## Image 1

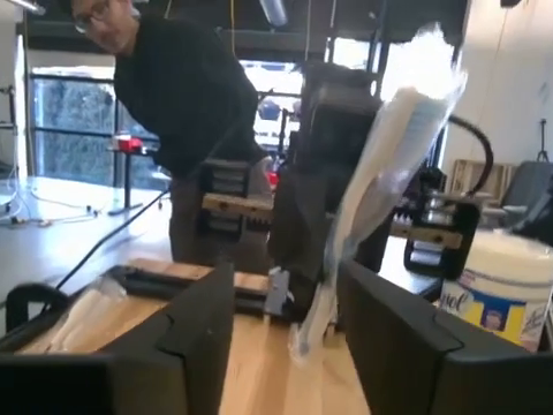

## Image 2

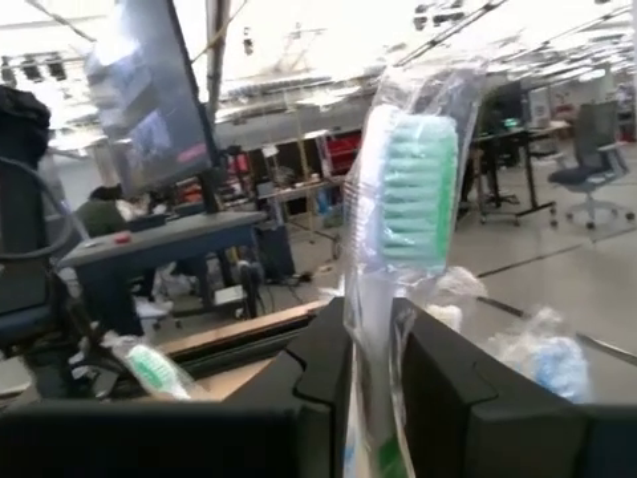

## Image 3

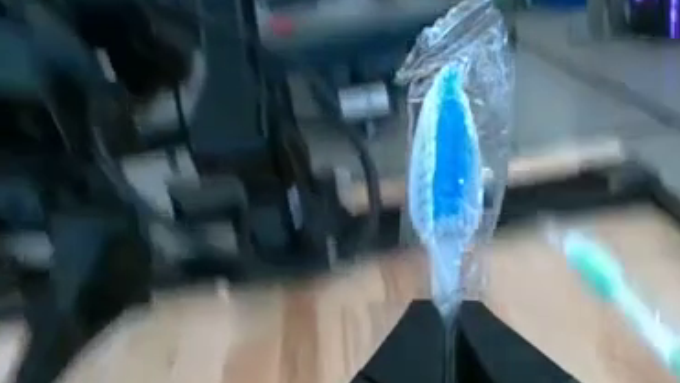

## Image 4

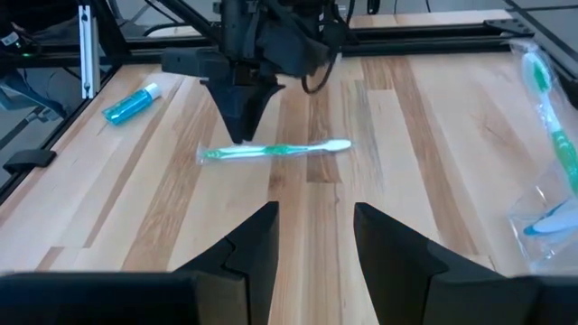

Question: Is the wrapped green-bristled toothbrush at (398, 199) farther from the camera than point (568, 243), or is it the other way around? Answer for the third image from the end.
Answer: point (568, 243)

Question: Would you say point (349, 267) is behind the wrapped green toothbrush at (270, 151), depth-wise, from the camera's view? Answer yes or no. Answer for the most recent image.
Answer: no

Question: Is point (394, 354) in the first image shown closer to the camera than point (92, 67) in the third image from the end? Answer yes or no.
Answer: yes

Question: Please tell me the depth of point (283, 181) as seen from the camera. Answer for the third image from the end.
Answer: 557.2 centimeters

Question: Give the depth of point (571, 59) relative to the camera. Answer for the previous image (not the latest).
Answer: 429.8 centimeters

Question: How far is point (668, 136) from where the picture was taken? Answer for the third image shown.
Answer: 278.1 centimeters

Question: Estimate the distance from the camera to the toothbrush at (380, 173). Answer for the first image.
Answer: 12.8 centimeters

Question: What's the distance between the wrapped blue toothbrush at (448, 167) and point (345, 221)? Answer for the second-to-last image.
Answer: 46.8 centimeters

